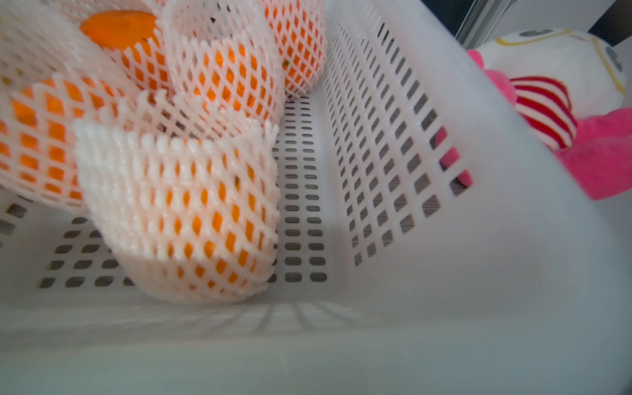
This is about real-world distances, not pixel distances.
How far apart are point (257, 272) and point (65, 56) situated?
131 mm

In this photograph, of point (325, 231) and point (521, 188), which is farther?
point (325, 231)

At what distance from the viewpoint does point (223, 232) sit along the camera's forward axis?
0.279ft

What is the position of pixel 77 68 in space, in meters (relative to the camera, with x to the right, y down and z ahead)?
(-0.107, -0.058, 0.105)

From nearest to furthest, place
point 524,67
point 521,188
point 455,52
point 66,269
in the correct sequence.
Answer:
point 521,188 < point 455,52 < point 66,269 < point 524,67

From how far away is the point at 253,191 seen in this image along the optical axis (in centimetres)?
8.4

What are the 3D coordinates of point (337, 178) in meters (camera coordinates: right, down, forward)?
(0.026, -0.015, 0.173)

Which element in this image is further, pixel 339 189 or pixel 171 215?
pixel 339 189

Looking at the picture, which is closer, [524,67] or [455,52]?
[455,52]

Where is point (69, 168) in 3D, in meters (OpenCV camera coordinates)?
(-0.107, -0.013, 0.101)

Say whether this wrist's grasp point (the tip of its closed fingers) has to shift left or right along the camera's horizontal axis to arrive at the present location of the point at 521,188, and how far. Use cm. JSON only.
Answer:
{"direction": "right", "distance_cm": 6.4}

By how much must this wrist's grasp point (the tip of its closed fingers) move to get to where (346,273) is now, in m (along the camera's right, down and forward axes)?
(0.025, -0.008, 0.041)

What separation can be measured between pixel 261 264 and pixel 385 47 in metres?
0.14

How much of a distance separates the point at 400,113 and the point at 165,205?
121mm

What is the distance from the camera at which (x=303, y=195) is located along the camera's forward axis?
0.17m

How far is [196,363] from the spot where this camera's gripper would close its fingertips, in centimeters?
6.1

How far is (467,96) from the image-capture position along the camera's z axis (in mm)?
86

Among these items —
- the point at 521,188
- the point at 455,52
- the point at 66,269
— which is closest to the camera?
the point at 521,188

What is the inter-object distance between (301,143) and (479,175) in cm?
14.3

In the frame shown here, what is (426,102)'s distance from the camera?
10.3 centimetres

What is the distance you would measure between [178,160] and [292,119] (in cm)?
15.9

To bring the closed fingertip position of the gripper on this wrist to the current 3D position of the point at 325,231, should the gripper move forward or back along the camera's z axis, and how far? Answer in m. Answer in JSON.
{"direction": "forward", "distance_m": 0.058}

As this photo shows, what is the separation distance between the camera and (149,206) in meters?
0.08

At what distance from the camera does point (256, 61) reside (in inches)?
5.48

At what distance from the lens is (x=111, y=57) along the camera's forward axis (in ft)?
0.46

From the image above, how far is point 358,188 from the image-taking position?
14.8 centimetres

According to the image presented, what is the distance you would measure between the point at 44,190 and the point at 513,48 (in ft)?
1.06
